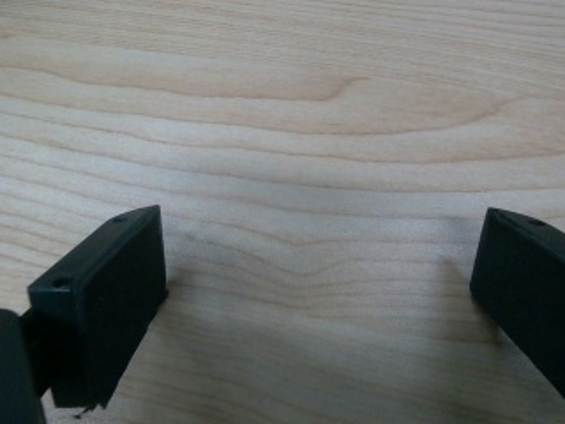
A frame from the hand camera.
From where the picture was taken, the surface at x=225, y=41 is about 14.5 centimeters away.
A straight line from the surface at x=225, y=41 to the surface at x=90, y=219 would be 8.2 centimeters long.
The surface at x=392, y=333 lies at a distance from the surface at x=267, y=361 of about 3.2 centimeters.
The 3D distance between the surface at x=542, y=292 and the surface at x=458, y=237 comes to 3.9 centimeters.
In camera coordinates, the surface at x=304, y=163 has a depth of 11.9 centimeters.
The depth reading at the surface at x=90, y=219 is 11.1 centimeters.
